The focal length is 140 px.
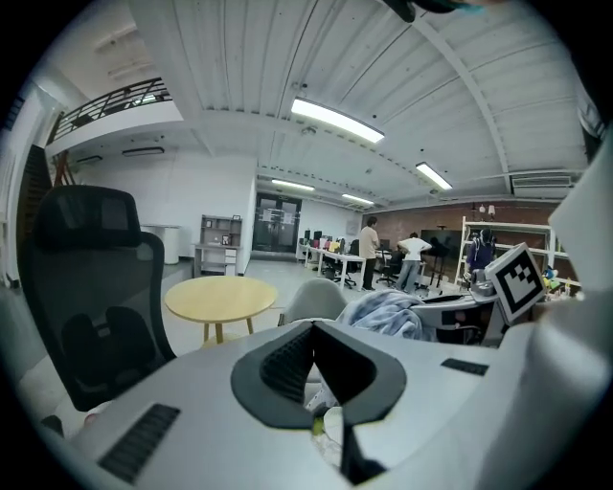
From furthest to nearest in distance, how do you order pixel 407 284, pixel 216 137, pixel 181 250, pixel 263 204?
pixel 263 204, pixel 407 284, pixel 181 250, pixel 216 137

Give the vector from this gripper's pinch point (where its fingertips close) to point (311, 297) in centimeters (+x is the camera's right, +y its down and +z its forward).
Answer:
(1.6, 26.2, 80.7)

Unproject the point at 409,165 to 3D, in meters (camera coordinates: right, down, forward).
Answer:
(2.108, -1.743, 2.418)

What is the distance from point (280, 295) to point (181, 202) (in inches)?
110.48

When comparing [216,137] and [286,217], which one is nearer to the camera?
[216,137]

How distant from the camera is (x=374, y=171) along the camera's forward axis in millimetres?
3056

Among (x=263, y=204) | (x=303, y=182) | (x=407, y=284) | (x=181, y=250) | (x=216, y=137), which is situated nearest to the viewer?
(x=216, y=137)

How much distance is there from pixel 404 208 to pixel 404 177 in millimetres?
1921

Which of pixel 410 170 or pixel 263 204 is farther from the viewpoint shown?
pixel 263 204

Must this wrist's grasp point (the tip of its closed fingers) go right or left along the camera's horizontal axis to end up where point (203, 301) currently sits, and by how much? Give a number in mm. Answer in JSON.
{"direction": "left", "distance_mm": 467}

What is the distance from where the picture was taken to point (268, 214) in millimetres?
4865

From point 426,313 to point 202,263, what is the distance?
343.1 centimetres

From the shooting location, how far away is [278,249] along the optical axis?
5.090 m

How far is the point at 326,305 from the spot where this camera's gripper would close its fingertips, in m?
0.877

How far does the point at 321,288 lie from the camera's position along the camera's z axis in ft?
3.094

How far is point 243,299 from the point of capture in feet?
2.104

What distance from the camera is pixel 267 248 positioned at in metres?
4.975

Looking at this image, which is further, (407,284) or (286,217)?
(286,217)

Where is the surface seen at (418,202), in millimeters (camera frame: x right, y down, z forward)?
(3440, -1452, 3805)

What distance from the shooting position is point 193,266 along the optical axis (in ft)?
8.081

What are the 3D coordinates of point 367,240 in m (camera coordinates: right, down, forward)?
(1.196, -0.161, 2.810)

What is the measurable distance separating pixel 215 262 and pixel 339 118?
319.9 cm

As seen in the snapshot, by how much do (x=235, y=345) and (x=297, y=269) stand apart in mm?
4346

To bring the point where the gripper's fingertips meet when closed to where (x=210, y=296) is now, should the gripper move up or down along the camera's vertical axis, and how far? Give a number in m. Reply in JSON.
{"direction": "down", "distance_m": 0.175}

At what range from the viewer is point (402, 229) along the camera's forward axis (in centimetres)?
434.5

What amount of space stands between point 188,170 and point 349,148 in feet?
10.789

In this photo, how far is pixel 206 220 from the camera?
8.688 feet
